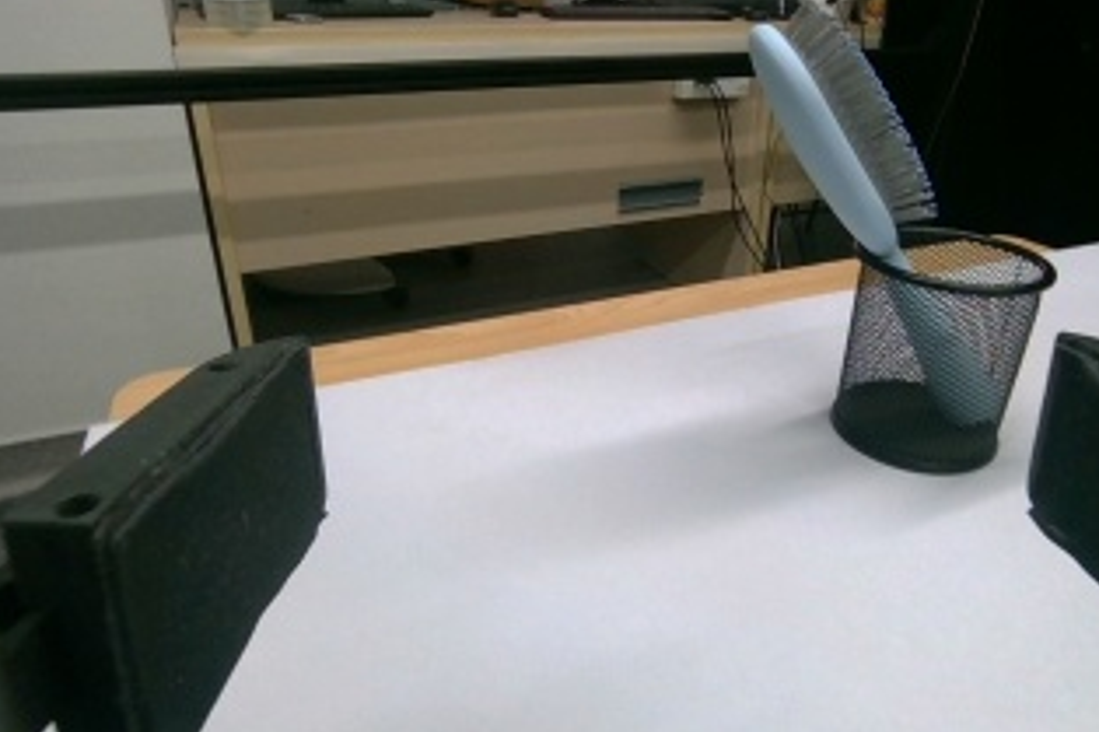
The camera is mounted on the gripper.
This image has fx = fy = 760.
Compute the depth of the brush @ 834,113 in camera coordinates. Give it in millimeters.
317 millimeters
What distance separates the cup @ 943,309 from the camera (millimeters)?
330 millimeters
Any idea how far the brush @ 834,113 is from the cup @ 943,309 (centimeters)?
9.8 centimeters
